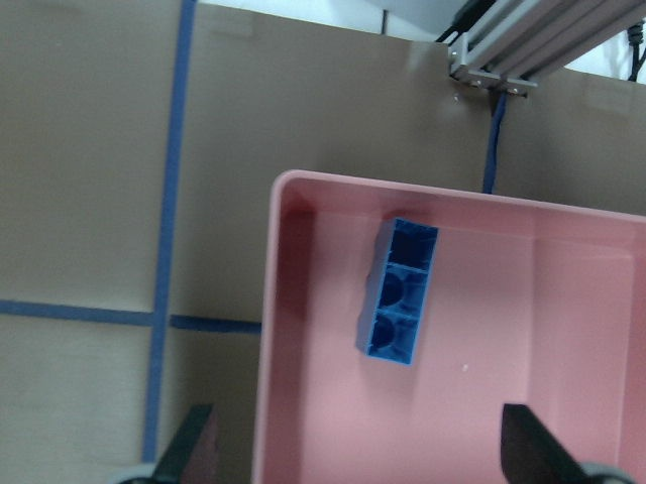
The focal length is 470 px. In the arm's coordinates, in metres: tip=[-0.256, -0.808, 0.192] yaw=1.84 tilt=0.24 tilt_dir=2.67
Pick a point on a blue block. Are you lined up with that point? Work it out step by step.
Blue block: pixel (405, 247)
Spot straight below the gripper: (302, 336)
Error right in the image ≈ 0.071 m
Error up in the image ≈ 0.065 m
Image right, in the arm's axes = (cos(yaw), sin(yaw)) = (cos(1.84), sin(1.84)) = (-0.266, 0.964)
Image up, in the arm's axes = (-sin(yaw), cos(yaw)) = (-0.964, -0.266)
Move = error right × image right + error up × image up = 0.071 × (-0.266, 0.964) + 0.065 × (-0.964, -0.266) = (-0.082, 0.051) m
Goal = tip + move = (-0.256, -0.808) + (-0.082, 0.051) = (-0.338, -0.757) m
Distance to move = √((-0.082)² + 0.051²) = 0.097 m
Lined up (within 0.02 m)? 0.097 ≥ 0.02, so no
